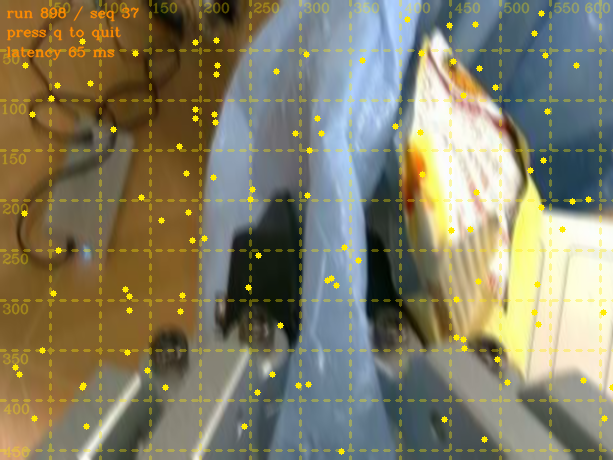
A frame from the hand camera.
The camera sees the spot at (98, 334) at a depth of 84.6 cm.
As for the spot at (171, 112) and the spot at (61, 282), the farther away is the spot at (171, 112).
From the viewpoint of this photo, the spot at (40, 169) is 93.1 cm away.
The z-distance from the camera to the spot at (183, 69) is 127.5 cm.
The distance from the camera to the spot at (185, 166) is 112.6 cm.
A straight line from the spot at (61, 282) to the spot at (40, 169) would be 22.1 cm long.
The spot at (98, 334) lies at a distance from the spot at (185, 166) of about 41.1 cm.
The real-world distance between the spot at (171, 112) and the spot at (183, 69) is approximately 14.7 cm.
